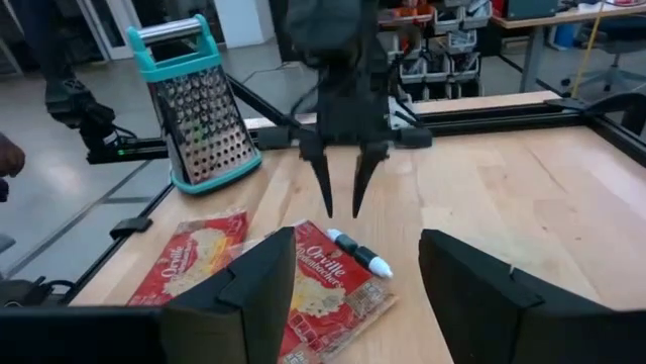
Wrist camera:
(1) Tell me how much farther the gripper must advance to line up with the marker @ 360,252. Use centimeters. Tell me briefly.
Solution: About 21.8 cm.
(2) Gripper-to-marker @ 360,252 alignment offset, please. Use centimeters. Answer in a sentence.
Solution: Adjust 2.8 cm to the right and 14.1 cm down.
